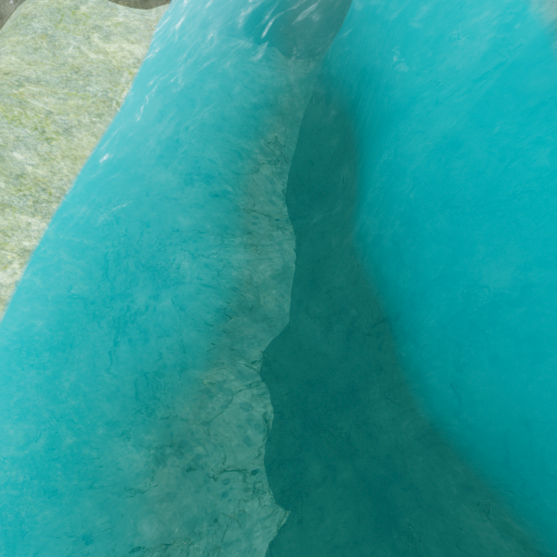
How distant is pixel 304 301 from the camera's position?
12148 mm

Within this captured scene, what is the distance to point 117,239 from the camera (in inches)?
457

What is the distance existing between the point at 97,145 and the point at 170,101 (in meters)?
3.95

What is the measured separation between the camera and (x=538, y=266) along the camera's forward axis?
198 inches

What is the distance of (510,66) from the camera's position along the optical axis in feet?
19.0

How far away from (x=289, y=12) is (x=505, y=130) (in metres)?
19.5

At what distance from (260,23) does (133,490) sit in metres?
24.7

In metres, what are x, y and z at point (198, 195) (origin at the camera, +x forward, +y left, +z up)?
(12.20, 3.49, 3.64)

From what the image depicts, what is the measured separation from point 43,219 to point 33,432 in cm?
789

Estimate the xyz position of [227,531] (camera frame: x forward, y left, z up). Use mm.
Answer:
(9414, 1721, -8546)

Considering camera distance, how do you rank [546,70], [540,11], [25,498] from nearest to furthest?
[546,70] → [540,11] → [25,498]

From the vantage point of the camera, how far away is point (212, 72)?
13906 millimetres

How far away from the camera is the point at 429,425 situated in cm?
736

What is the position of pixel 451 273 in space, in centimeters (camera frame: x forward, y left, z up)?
(616, -382, 11)

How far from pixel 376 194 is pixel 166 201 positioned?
847 centimetres

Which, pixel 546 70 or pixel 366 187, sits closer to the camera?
pixel 546 70

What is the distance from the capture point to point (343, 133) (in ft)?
42.9

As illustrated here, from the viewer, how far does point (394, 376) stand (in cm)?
850

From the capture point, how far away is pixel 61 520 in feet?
29.0

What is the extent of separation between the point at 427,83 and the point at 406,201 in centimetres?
315

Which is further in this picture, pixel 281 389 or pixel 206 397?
pixel 281 389

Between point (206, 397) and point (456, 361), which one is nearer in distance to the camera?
point (456, 361)

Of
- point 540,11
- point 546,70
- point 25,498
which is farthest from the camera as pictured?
point 25,498
